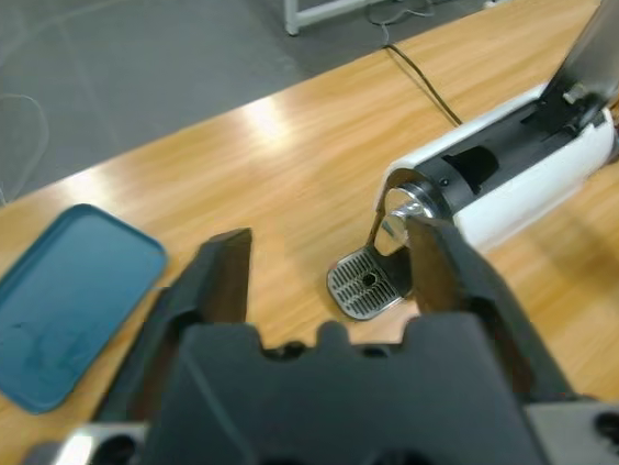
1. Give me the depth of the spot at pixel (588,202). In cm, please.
48.8 cm
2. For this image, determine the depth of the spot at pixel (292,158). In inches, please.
20.5 in
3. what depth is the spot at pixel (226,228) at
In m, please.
0.466 m
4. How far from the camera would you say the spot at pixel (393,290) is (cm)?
40.1 cm
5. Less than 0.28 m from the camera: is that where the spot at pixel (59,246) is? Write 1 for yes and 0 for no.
0
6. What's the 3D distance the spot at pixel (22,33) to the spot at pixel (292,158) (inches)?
88.5 in
